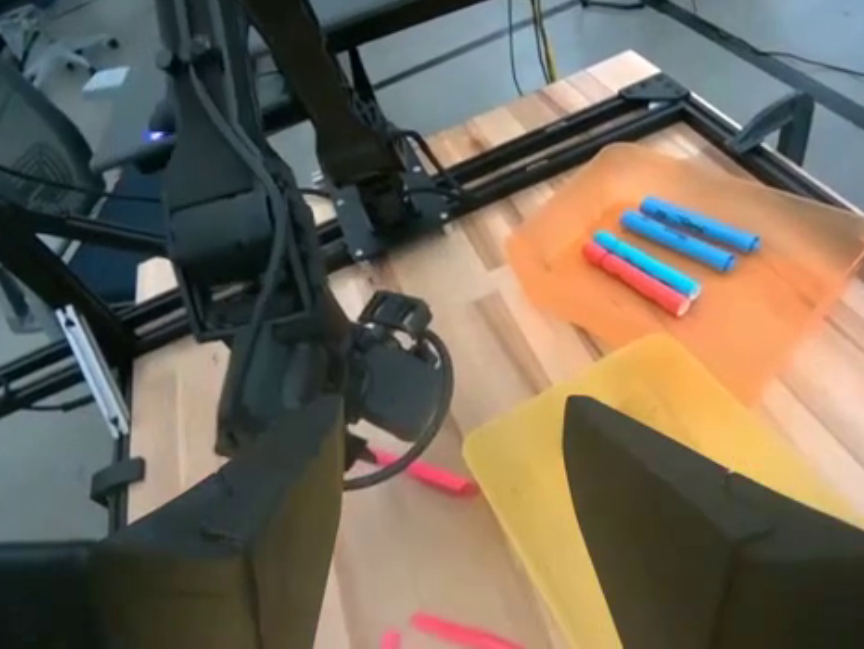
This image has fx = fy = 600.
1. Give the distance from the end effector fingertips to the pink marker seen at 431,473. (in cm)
Approximately 42.2 centimeters.
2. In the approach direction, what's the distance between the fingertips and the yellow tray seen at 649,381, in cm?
Approximately 34.9 centimeters.
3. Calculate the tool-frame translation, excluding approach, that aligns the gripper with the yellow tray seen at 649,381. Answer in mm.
Right 194 millimeters, down 167 millimeters.
